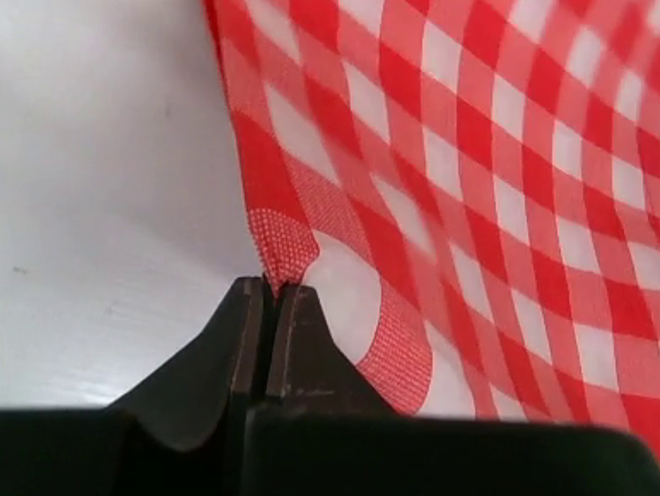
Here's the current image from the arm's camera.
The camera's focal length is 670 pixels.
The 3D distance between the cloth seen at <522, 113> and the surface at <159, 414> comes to 34 centimeters.
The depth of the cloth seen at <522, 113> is 37 centimeters.
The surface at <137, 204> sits 29 centimeters from the camera.
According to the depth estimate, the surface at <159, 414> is 8 centimeters from the camera.
